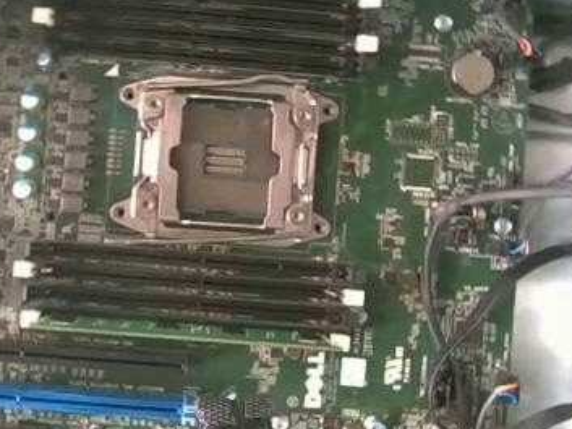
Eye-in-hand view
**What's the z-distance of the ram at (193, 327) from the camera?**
29.1 centimeters.

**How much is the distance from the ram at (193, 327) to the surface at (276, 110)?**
10.7 centimeters.

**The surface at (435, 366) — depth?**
30.7 centimeters.

